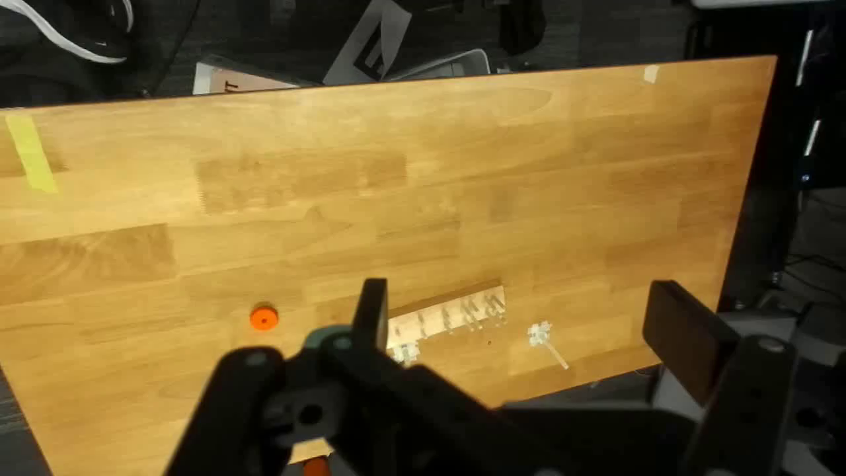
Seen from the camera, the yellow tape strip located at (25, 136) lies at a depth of 0.53 metres.
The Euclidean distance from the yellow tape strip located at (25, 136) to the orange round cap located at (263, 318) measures 0.34 metres.
